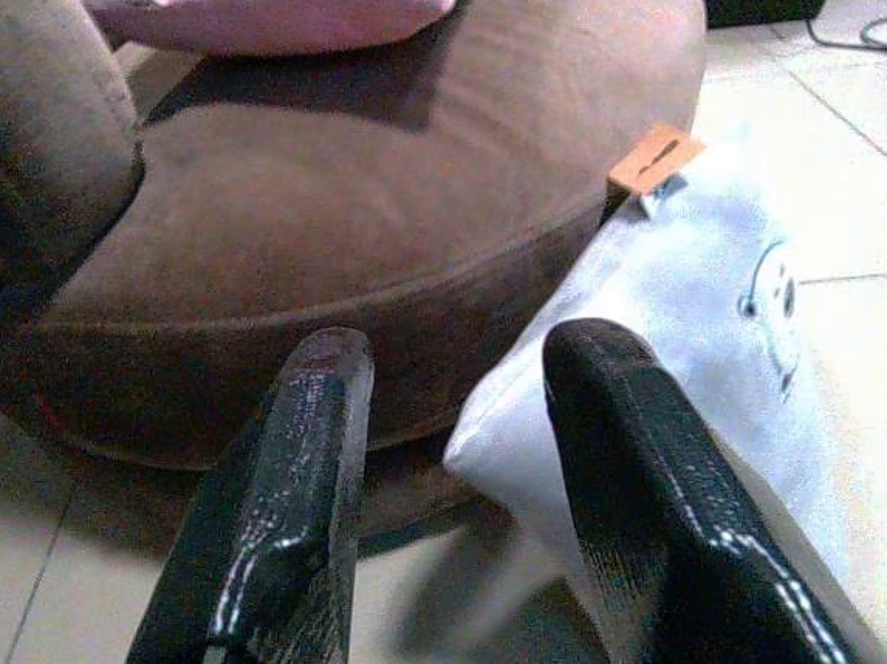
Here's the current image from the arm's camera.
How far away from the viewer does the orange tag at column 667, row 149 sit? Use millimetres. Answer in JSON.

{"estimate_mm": 375}

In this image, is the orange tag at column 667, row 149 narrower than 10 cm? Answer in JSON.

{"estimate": true}

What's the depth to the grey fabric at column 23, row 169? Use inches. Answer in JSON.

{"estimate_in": 12.7}

